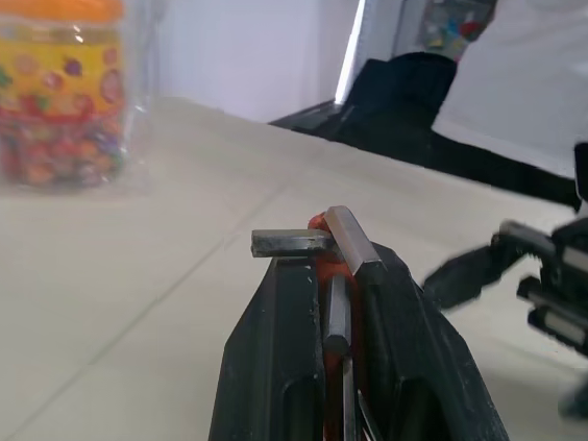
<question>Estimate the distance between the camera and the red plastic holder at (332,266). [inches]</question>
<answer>3.3</answer>
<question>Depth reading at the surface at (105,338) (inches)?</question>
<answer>10.8</answer>
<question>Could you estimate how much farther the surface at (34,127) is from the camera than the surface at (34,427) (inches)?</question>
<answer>6.5</answer>
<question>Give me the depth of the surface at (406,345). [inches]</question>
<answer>2.4</answer>
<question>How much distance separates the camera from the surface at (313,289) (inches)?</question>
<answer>2.8</answer>
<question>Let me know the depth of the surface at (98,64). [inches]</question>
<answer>15.3</answer>
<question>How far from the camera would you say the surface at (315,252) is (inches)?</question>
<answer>3.3</answer>
